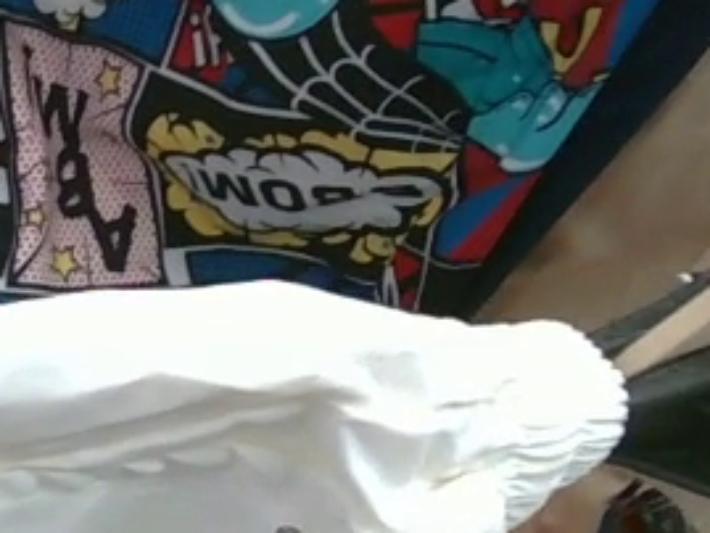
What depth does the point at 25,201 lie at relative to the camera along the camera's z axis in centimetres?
56.5

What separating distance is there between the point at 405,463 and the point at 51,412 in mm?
72

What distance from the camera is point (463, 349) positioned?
236mm

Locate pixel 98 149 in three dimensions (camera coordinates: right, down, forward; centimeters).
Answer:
(-13.6, -6.4, 60.7)

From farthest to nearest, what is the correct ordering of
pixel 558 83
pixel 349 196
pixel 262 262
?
1. pixel 262 262
2. pixel 349 196
3. pixel 558 83

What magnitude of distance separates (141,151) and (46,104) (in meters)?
0.056

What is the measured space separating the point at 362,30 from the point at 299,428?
29.7 centimetres

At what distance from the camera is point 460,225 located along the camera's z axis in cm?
54.4

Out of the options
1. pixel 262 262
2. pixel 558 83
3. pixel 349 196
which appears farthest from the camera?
pixel 262 262

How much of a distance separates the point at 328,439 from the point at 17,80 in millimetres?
410

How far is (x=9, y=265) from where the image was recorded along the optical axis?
552mm

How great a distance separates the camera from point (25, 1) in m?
0.575

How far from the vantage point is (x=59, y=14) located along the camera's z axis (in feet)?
1.896

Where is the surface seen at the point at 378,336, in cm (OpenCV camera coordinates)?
(0.4, 1.3, 22.0)

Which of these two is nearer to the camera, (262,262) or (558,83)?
(558,83)

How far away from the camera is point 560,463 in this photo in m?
0.259

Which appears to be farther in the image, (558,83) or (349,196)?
(349,196)

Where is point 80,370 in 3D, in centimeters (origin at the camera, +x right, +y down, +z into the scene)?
(-4.5, 1.7, 18.7)

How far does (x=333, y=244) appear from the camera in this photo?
608 millimetres

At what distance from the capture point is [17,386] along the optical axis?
0.181m

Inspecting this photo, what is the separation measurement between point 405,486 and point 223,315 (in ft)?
0.170

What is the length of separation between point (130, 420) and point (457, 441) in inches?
2.71
